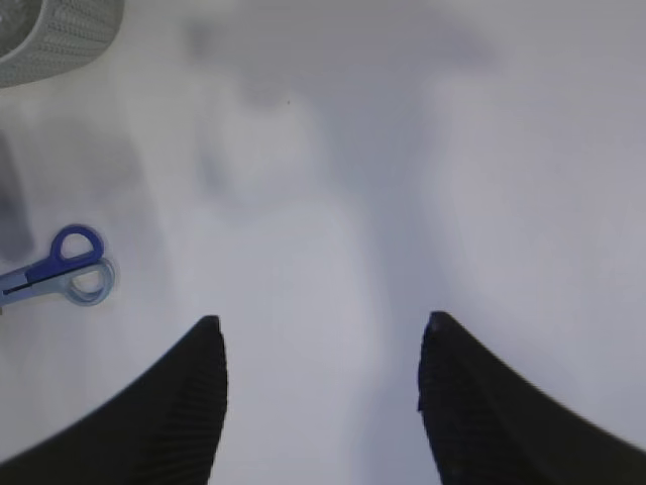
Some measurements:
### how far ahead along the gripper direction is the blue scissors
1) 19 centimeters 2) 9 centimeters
1

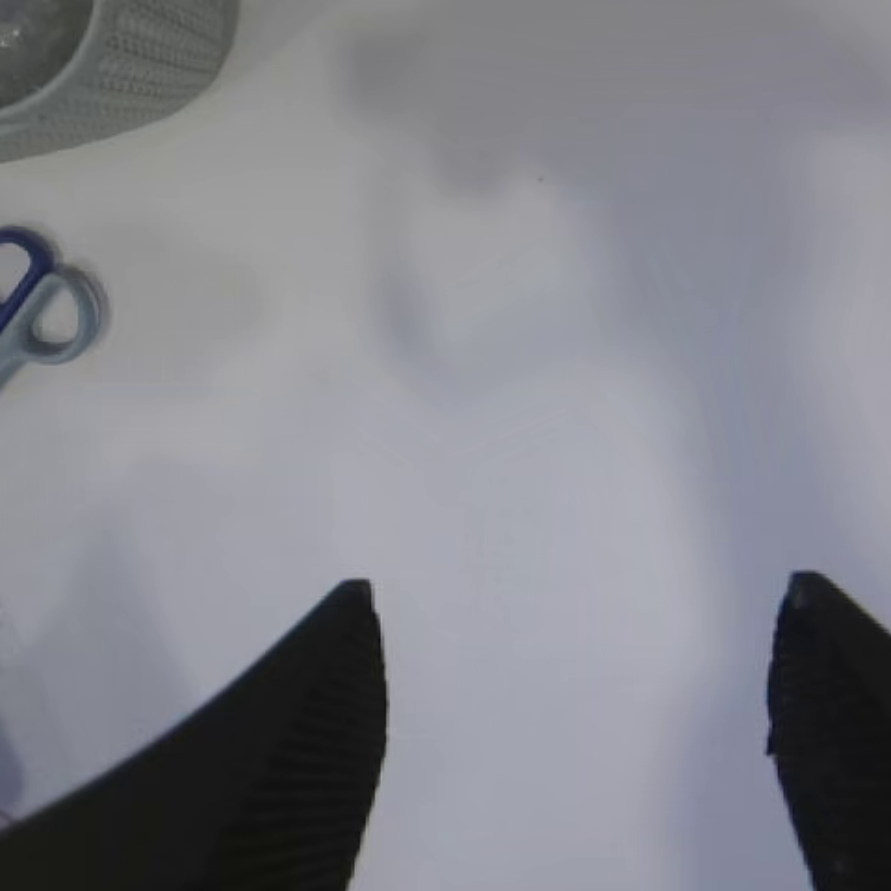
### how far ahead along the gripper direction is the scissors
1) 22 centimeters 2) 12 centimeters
1

